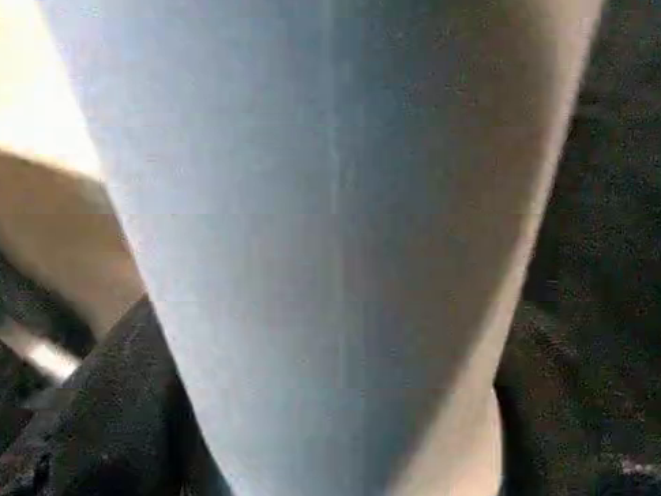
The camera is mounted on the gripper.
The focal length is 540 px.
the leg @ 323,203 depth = 4.5 centimetres.
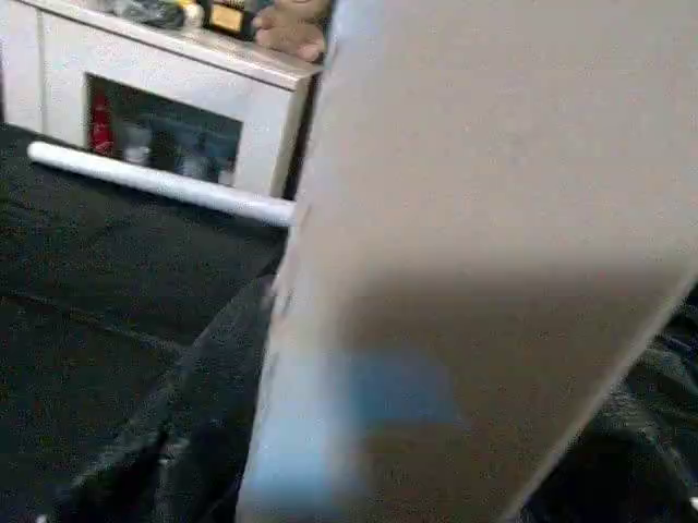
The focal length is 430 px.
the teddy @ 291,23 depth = 70.4 centimetres.
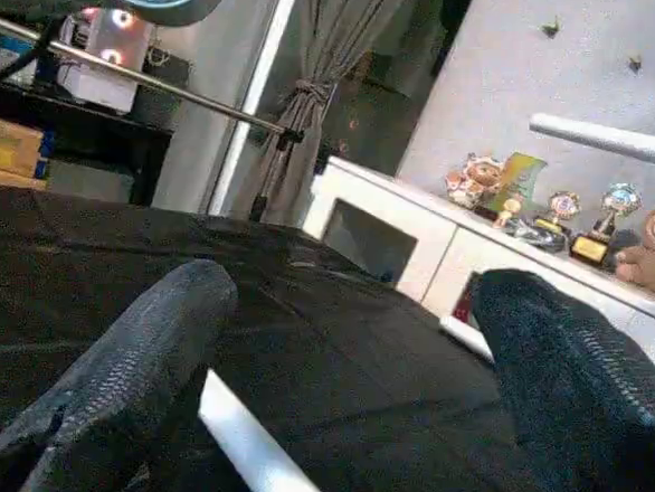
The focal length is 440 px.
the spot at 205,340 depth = 8.0 centimetres.
